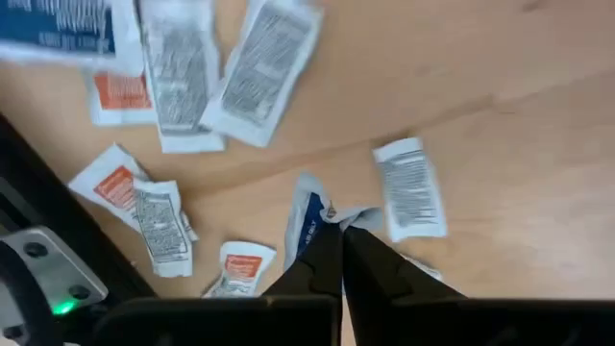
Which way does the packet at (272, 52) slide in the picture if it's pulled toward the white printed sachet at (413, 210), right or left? Right
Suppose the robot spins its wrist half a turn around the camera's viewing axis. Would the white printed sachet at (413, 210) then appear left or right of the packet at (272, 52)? Left
